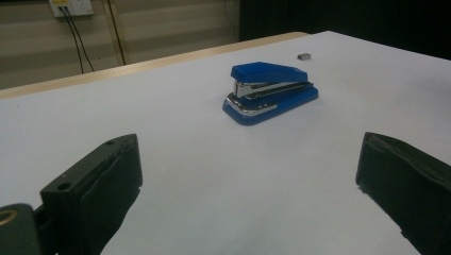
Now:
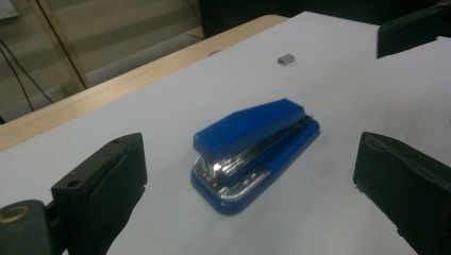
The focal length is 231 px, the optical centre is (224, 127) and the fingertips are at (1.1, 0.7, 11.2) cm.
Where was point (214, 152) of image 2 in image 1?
[243, 74]
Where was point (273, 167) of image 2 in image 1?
[280, 105]
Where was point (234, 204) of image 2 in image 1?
[250, 117]
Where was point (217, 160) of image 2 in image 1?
[244, 83]
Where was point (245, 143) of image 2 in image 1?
[263, 77]
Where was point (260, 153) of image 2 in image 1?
[271, 93]
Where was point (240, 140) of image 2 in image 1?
[260, 74]
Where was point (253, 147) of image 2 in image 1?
[268, 88]
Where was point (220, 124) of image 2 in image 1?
[249, 64]
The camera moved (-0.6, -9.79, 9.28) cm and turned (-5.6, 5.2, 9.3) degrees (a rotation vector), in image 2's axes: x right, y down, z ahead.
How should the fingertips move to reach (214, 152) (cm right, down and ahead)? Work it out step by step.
Match in image 1: (243, 74)
Lens distortion: small
With the camera's turn undone = (243, 74) rotated by (5.6, -5.2, -9.3) degrees = (211, 49)
Disparity in y = 49 - 152 = -103 px
Pixels from centre = 49 - 127 = -78 px
Depth = (focal length * move down - pixels from centre * move ahead) / disparity = (231 * (-9.79) - (-78) * 9.28) / (-103) = (-2261.49 - (-723.84)) / (-103) = -1537.65 / (-103) = 14.9 cm
Right of the camera = (x - centre x) * depth / focal length = (214 - 224) * 14.9 / 231 = -0.6 cm
Down from the camera = (y - centre y) * depth / focal length = (152 - 127) * 14.9 / 231 = 1.6 cm
Offset = (right, down, depth) - fingertips = (-0.6, 1.6, 14.9) - (1.1, 0.7, 11.2) = (-1.7, 0.9, 3.7) cm
Between the fingers? no
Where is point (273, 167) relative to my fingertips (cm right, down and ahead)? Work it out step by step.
Match in image 1: (280, 105)
Lens distortion: small
With the camera's turn undone = (280, 105) rotated by (5.6, -5.2, -9.3) degrees = (253, 75)
Disparity in y = 75 - 167 = -92 px
Pixels from centre = 75 - 127 = -52 px
Depth = (focal length * move down - pixels from centre * move ahead) / disparity = (231 * (-9.79) - (-52) * 9.28) / (-92) = (-2261.49 - (-482.56)) / (-92) = -1778.93 / (-92) = 19.3 cm
Right of the camera = (x - centre x) * depth / focal length = (273 - 224) * 19.3 / 231 = 4.1 cm
Down from the camera = (y - centre y) * depth / focal length = (167 - 127) * 19.3 / 231 = 3.3 cm
Offset = (right, down, depth) - fingertips = (4.1, 3.3, 19.3) - (1.1, 0.7, 11.2) = (3.0, 2.6, 8.1) cm
Between the fingers? no
